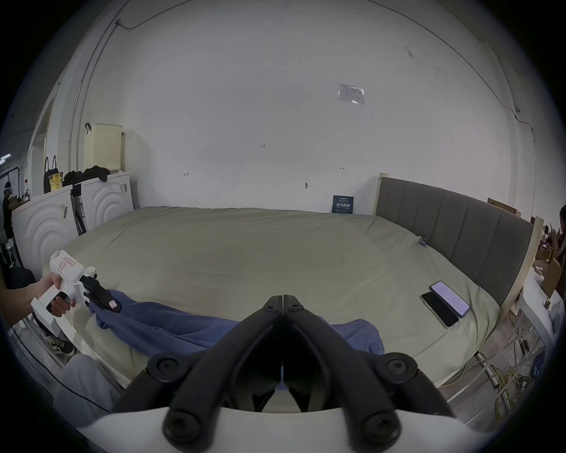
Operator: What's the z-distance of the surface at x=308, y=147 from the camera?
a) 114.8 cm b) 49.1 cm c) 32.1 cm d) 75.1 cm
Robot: a) 114.8 cm
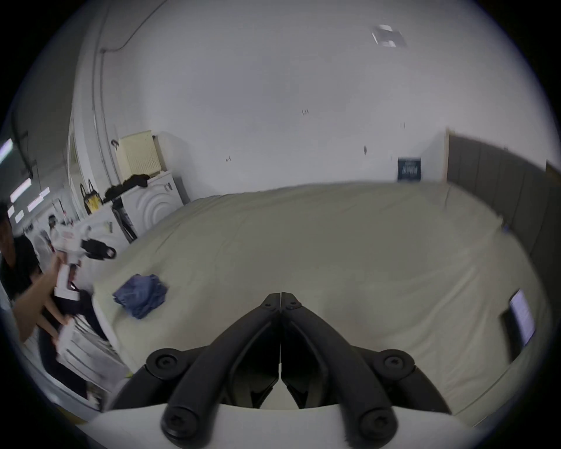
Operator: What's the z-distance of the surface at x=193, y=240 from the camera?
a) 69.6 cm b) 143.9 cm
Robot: a) 69.6 cm
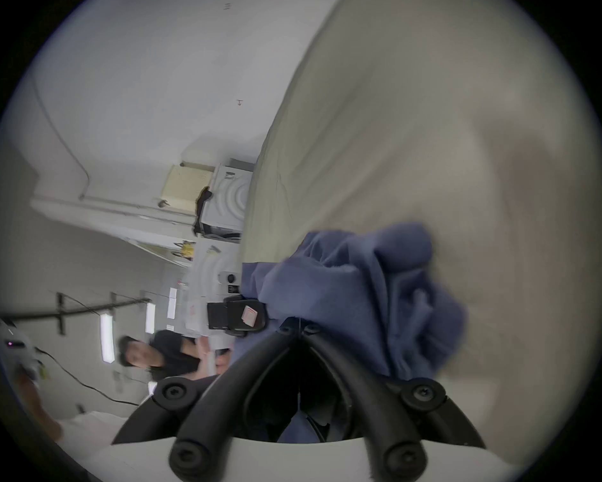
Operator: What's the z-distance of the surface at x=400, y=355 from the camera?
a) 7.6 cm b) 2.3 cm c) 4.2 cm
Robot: a) 7.6 cm
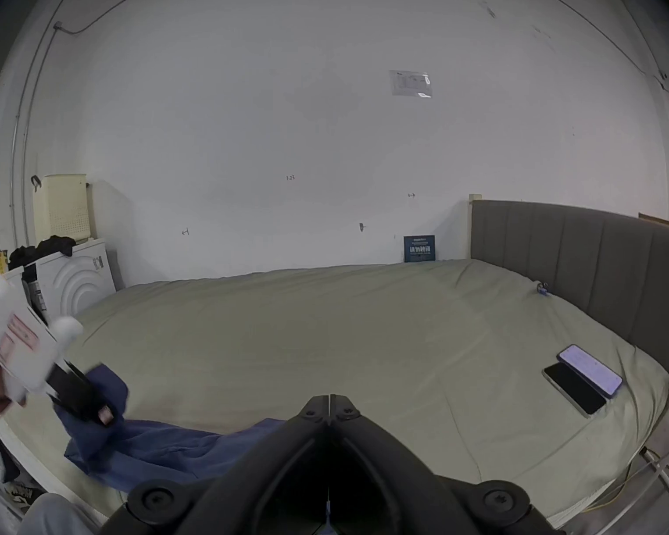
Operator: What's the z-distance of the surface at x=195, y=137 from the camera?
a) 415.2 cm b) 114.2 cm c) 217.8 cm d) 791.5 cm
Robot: b) 114.2 cm
